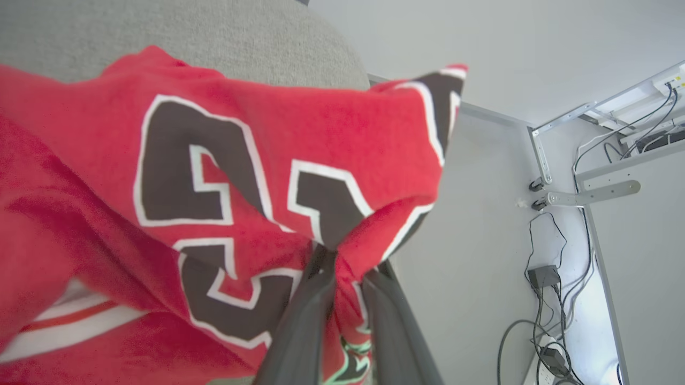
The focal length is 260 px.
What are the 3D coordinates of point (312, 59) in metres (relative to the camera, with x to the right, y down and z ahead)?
(-0.029, -0.129, 0.257)

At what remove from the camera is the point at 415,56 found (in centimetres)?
57.6

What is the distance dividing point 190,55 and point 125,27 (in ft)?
0.155

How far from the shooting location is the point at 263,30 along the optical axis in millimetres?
256

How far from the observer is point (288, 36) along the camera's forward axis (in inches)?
10.14

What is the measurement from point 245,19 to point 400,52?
1.325 feet

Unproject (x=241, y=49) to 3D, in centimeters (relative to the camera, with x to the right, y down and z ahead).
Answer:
(-9.0, -12.8, 23.4)

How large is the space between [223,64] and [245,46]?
34 millimetres

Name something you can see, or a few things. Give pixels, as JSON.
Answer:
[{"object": "red garment", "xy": [213, 177]}]

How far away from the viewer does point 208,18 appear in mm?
230

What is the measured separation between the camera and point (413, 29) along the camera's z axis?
0.510 meters

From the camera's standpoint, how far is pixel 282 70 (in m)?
0.245

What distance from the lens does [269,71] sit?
23.8 cm

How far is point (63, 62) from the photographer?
0.160 m
